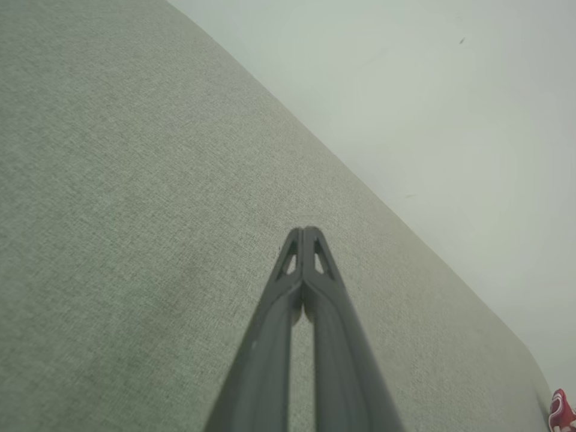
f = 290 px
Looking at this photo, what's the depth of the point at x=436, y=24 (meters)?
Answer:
Around 0.493m.
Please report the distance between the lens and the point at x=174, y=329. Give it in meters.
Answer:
About 0.155m from the camera.
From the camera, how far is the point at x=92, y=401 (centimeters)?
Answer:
Approximately 11.8cm.
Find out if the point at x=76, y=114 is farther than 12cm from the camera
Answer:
Yes.
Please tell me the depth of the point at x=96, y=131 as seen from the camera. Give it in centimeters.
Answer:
19.4cm.
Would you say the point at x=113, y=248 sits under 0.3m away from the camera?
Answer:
Yes.
